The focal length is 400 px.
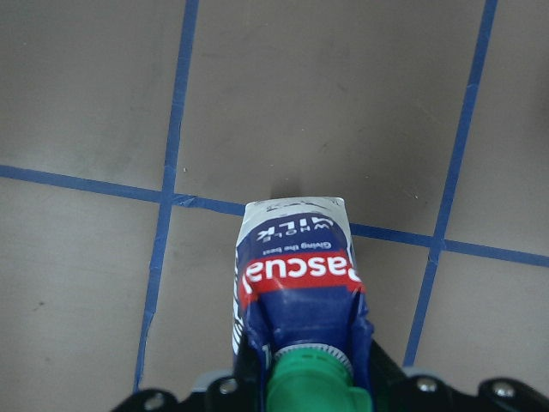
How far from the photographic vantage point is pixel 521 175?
0.336 m

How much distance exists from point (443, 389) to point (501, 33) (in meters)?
0.313

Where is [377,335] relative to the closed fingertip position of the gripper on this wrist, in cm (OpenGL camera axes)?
(7.8, -5.5, -19.2)

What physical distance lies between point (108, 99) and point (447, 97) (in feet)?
0.893

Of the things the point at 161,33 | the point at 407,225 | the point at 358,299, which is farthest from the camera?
the point at 407,225

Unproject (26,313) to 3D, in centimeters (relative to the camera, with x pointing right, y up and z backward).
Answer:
(-21.2, -9.0, -33.7)

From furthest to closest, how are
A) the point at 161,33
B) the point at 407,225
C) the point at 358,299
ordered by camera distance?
the point at 407,225
the point at 161,33
the point at 358,299

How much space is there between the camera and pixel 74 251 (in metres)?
0.331

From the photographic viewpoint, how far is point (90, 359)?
346 mm

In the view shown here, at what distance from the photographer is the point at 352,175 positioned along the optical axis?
331 mm

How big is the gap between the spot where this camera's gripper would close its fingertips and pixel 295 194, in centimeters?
18.4

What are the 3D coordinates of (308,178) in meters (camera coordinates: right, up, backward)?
(0.027, 0.024, -0.329)

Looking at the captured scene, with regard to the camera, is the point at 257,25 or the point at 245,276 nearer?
the point at 245,276

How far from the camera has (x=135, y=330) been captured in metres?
0.343

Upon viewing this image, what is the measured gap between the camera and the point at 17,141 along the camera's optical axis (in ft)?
1.038

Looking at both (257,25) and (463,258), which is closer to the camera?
(257,25)

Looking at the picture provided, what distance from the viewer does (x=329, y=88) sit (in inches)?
12.59

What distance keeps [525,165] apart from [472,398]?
29.2 cm

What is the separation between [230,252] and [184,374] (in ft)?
0.387

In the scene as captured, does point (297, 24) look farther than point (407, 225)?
No

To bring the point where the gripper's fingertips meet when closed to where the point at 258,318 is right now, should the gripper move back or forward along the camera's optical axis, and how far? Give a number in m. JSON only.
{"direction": "back", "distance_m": 0.018}

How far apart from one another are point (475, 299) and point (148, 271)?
0.936 ft

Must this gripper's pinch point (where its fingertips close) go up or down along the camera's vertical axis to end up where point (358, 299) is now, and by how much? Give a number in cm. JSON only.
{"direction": "up", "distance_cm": 2.4}

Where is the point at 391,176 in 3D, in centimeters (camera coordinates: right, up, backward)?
(9.7, 2.6, -33.2)

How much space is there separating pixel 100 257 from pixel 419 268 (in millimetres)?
271

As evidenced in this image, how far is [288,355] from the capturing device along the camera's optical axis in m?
0.134

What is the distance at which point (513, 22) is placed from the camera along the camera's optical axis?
31.7 centimetres
